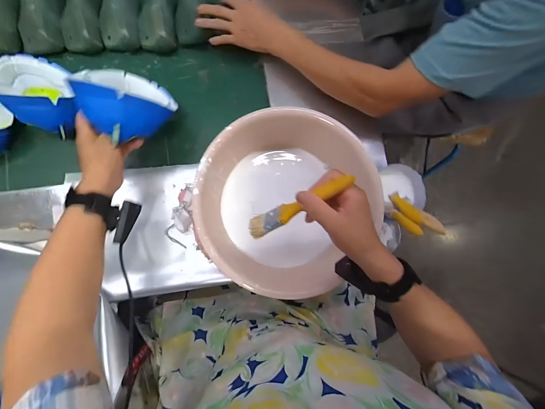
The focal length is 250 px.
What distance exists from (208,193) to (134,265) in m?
0.217

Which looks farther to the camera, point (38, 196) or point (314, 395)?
point (38, 196)

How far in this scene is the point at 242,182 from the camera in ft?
1.794

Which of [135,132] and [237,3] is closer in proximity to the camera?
[135,132]

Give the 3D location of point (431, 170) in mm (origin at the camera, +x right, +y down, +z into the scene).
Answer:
(783, -168, 1226)

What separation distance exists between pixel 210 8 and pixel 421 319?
67.4cm

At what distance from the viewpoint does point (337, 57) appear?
0.506 meters

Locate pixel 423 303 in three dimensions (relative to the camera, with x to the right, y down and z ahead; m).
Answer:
(0.189, 0.125, 0.313)

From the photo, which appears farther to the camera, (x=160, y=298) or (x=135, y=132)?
(x=160, y=298)

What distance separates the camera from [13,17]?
1.720 ft

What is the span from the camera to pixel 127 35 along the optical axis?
0.534 metres

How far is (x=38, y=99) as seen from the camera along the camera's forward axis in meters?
0.456

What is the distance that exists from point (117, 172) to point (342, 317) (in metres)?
0.493

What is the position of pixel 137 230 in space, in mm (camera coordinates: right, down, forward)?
(-267, 52, 492)

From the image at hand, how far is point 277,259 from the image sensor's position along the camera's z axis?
1.821 ft

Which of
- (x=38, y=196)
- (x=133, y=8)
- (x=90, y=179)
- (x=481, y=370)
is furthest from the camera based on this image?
(x=133, y=8)

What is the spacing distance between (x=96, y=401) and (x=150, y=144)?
46.7cm

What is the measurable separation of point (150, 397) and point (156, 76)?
659 mm

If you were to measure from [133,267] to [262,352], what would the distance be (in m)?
0.306

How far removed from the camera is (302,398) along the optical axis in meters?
0.248

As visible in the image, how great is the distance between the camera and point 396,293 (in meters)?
0.311

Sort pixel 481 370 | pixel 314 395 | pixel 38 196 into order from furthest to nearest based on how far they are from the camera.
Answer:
pixel 38 196, pixel 481 370, pixel 314 395

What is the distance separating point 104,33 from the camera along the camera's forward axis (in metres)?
0.550
